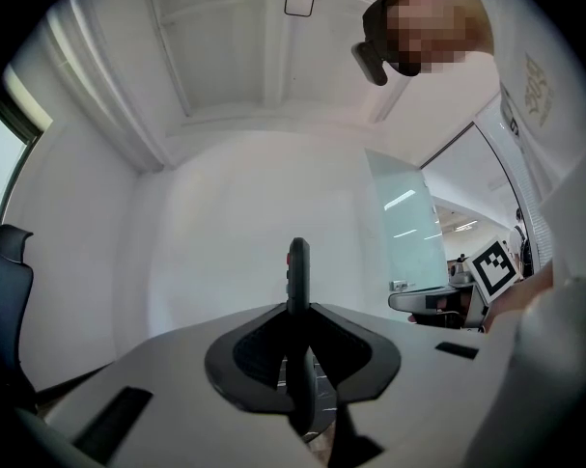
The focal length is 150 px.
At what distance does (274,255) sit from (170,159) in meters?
1.308

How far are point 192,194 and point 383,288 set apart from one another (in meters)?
1.741

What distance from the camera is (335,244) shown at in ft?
3.508

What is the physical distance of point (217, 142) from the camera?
122.8 centimetres

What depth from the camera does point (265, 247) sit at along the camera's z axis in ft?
3.323

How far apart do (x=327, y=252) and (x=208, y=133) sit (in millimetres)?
1703

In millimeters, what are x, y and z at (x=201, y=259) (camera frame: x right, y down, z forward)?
(-656, 181, 942)

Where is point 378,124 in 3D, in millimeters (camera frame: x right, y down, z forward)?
(1380, -1766, 1800)

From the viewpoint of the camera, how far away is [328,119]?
64.98 inches

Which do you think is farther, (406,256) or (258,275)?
(406,256)

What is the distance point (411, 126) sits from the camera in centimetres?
140.8

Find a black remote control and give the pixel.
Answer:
(298,272)

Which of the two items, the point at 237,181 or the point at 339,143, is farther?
the point at 339,143

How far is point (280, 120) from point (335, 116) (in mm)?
818

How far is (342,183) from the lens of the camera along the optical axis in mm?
1221

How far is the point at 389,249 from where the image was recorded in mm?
1086

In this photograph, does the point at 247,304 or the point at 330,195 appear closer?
the point at 247,304

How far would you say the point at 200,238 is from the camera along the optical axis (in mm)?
977
